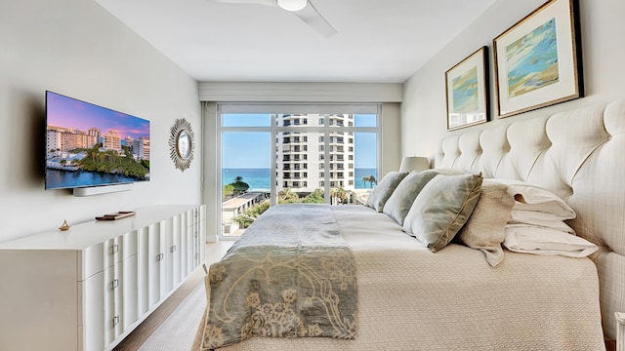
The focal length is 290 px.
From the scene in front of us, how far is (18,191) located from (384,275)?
6.80 feet

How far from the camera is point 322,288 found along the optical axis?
1.16 metres

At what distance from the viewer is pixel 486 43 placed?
2318 mm

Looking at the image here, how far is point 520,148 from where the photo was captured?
179 centimetres

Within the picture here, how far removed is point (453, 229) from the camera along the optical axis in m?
1.34

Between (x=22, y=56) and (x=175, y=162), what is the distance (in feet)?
6.42

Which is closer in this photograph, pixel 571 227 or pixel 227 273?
pixel 227 273

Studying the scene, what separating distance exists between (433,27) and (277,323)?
2.72 metres

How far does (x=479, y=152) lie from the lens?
2332 millimetres

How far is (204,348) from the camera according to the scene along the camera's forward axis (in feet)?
3.57

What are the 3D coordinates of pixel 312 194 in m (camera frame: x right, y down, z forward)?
(0.01, 0.31, 4.67)

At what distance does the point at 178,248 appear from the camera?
8.26 feet

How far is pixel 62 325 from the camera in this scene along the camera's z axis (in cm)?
142

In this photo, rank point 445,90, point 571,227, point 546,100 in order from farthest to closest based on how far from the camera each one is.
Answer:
point 445,90 > point 546,100 > point 571,227

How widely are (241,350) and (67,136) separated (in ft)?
5.81

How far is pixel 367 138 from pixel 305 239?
11.2 feet

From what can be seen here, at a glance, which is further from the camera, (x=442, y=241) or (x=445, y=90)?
(x=445, y=90)

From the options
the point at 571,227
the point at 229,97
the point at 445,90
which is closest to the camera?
the point at 571,227

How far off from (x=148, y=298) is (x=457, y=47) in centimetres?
338

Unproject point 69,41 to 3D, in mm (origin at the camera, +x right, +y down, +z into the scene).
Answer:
(-1675, -927, 1993)

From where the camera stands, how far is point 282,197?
15.2 feet

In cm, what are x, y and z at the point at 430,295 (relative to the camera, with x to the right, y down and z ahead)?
(47, 48, 116)

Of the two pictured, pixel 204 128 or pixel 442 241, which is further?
pixel 204 128
